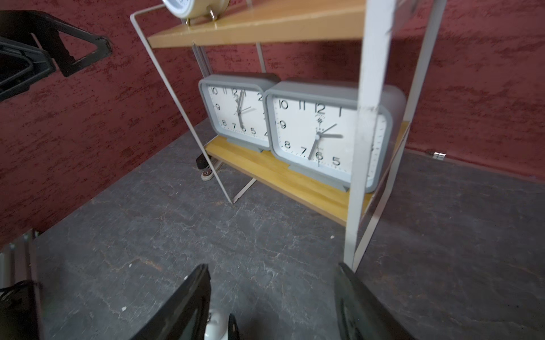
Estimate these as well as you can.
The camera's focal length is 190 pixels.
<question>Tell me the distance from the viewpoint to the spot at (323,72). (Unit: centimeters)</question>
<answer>About 51.6cm.</answer>
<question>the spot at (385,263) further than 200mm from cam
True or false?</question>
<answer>True.</answer>
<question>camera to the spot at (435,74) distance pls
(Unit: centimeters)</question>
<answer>About 37.8cm.</answer>
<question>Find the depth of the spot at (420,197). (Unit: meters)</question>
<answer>About 0.379m.</answer>
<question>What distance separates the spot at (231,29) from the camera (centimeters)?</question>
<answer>About 15.3cm.</answer>
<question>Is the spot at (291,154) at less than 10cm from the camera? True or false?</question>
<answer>False.</answer>
